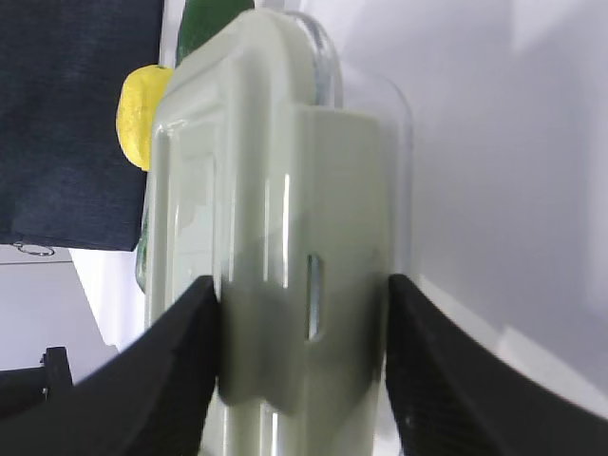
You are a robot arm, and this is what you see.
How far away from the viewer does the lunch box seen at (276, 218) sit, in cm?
approximately 9.7 cm
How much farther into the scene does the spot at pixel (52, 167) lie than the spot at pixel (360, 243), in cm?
approximately 27.8 cm
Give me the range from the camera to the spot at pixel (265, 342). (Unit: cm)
approximately 9.7 cm
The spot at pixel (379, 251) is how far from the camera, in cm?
approximately 10.6 cm
